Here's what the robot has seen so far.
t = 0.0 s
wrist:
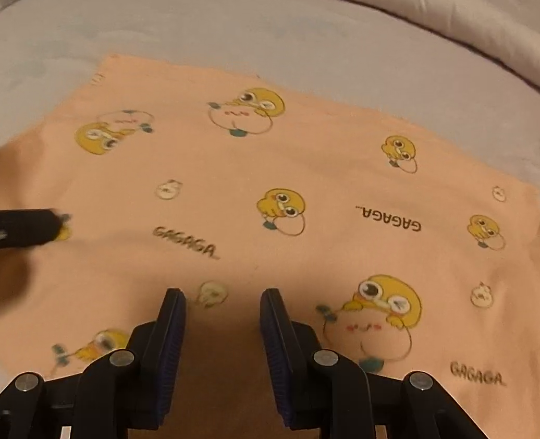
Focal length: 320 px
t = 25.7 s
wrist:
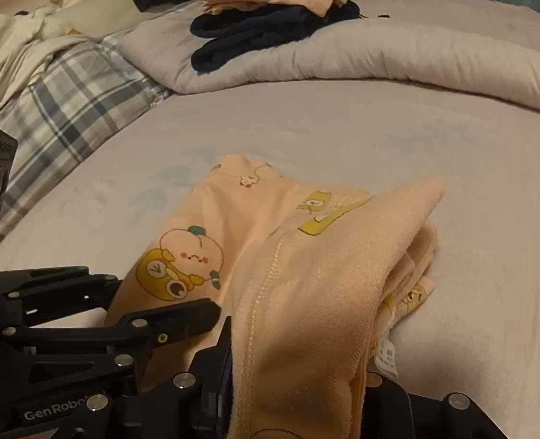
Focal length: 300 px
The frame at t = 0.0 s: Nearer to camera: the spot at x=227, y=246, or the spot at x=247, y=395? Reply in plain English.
Comparing the spot at x=227, y=246 with the spot at x=247, y=395, the nearer to the camera is the spot at x=247, y=395.
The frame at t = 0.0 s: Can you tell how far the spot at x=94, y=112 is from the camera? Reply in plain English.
Relative to the camera, the spot at x=94, y=112 sits at a depth of 170 millimeters.
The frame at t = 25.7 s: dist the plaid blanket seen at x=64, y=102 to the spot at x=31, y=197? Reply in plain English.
Measured point to point, the plaid blanket seen at x=64, y=102 and the spot at x=31, y=197 are 222 millimeters apart.
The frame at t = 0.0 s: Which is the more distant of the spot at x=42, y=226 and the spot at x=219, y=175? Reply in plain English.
Between the spot at x=42, y=226 and the spot at x=219, y=175, the object deeper in the scene is the spot at x=219, y=175.
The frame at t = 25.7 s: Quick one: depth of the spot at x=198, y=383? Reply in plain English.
The spot at x=198, y=383 sits 74 millimeters from the camera.
